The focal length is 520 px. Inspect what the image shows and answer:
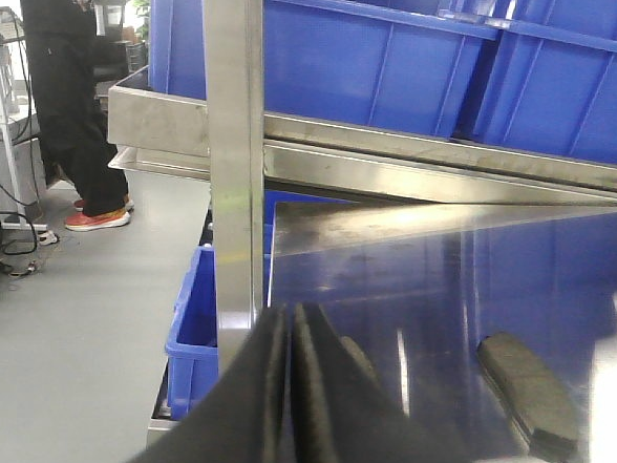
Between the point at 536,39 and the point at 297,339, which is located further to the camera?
the point at 536,39

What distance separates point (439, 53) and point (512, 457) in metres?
0.55

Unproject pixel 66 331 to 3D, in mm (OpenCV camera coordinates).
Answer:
(-787, 324, 1677)

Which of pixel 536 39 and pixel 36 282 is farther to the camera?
pixel 36 282

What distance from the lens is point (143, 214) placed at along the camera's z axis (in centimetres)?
251.6

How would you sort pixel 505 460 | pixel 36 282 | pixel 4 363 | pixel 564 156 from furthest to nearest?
pixel 36 282
pixel 4 363
pixel 564 156
pixel 505 460

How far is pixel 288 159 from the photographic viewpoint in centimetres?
62.3

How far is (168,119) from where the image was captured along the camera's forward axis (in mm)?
627

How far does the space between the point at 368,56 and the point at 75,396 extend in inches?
48.61

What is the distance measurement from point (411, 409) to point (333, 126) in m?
0.40

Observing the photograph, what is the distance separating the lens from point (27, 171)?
225.9 centimetres

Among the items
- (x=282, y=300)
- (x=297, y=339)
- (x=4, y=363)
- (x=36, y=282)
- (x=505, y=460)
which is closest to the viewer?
(x=297, y=339)

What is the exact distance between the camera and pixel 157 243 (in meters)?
2.26

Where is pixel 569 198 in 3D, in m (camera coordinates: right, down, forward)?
(0.330, -0.042, 0.672)

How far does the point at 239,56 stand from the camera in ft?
1.83

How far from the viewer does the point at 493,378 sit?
1.171 ft

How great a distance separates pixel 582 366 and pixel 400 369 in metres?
0.13

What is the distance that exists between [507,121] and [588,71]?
11.6 cm

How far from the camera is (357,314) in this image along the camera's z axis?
1.382ft

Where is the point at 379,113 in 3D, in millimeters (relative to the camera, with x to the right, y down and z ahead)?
(101, -169, 740)

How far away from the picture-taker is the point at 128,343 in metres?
1.64

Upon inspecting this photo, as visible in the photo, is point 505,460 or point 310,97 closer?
point 505,460

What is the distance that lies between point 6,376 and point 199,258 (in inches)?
33.33
